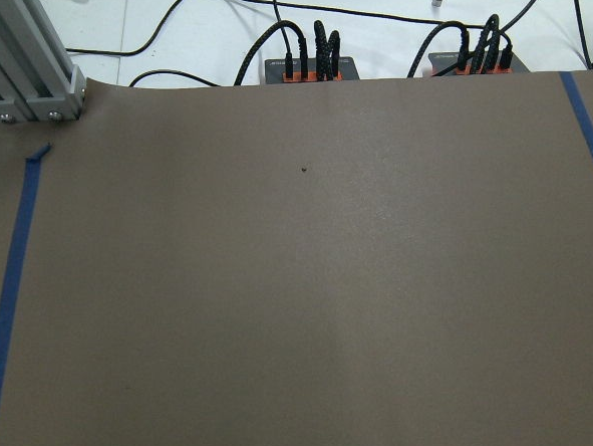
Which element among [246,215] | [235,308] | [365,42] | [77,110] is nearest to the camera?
[235,308]

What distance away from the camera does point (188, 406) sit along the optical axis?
0.257m

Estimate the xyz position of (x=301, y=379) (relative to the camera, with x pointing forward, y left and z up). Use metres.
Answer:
(0.264, -0.003, -0.089)

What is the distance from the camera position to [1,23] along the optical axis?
269 mm

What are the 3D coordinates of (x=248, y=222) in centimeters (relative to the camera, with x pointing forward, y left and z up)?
(30.7, 3.2, 0.0)

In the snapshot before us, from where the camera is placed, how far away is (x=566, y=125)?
0.351 metres

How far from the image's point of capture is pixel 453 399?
26.2 cm

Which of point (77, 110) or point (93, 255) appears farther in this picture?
point (77, 110)

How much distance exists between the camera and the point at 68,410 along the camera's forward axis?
254mm

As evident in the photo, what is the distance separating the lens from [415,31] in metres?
0.532

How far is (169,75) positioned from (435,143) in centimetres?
30.7

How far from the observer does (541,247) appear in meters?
0.305

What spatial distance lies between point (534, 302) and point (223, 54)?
0.403 m

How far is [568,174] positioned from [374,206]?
0.472ft

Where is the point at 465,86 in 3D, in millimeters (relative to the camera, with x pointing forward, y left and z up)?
(364, -132, 107)

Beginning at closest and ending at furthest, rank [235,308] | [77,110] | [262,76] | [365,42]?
[235,308]
[77,110]
[262,76]
[365,42]

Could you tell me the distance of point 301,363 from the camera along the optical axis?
26.8cm

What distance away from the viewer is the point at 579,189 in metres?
0.326

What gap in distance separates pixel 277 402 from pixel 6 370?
15.5 cm

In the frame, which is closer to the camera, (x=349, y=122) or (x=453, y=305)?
(x=453, y=305)

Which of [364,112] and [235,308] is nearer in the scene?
[235,308]

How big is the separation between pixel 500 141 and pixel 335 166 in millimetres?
125

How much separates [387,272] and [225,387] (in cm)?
12.0
